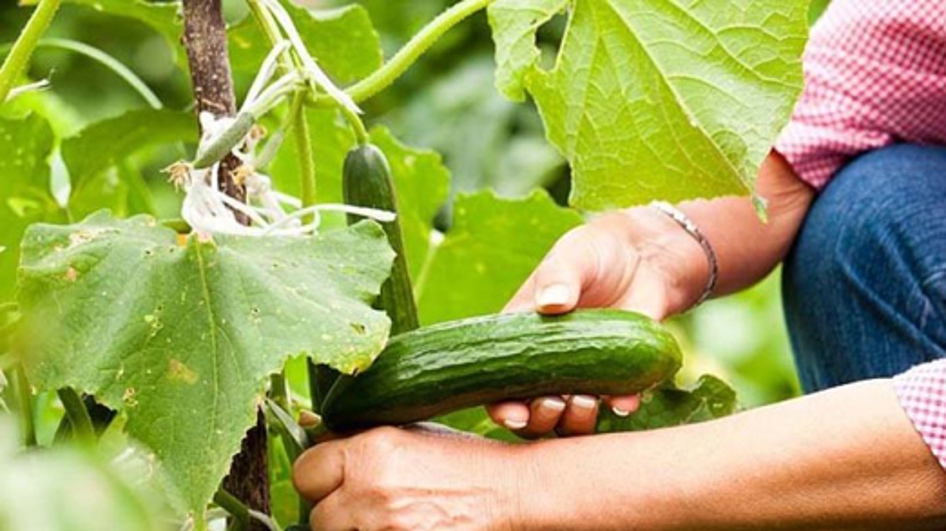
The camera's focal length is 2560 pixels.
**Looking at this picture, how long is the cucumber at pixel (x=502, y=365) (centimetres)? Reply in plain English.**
Tip to tip, the cucumber at pixel (x=502, y=365) measures about 15.7cm.

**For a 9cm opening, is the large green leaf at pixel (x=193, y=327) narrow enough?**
no

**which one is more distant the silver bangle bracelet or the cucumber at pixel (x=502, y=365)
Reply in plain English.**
Depth comparison of the silver bangle bracelet and the cucumber at pixel (x=502, y=365): the farther is the silver bangle bracelet.

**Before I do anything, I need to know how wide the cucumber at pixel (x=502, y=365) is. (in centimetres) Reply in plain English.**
The physical width of the cucumber at pixel (x=502, y=365) comes out to 3.6cm.

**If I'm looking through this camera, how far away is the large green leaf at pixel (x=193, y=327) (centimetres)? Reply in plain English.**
From the lens, the large green leaf at pixel (x=193, y=327) is about 106.3cm away.

